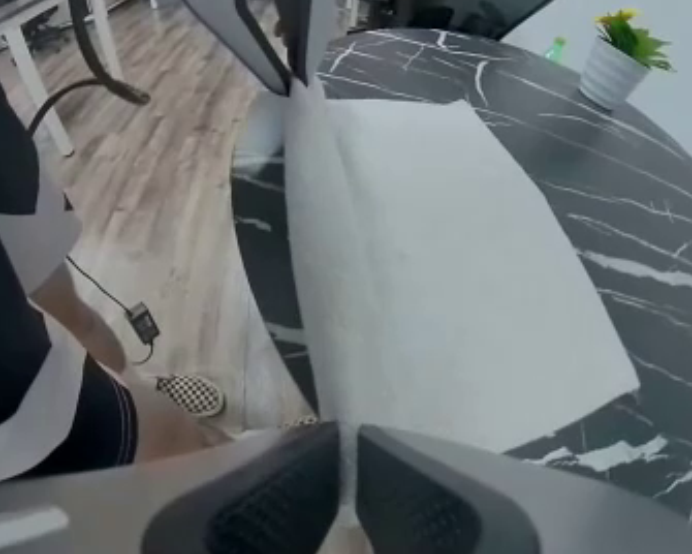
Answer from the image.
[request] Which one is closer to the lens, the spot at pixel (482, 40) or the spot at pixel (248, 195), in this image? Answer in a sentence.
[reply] The spot at pixel (248, 195) is closer to the camera.
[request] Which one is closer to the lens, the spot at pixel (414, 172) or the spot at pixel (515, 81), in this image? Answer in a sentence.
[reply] The spot at pixel (414, 172) is closer to the camera.
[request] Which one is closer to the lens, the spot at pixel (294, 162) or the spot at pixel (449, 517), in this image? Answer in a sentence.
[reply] The spot at pixel (449, 517) is closer to the camera.
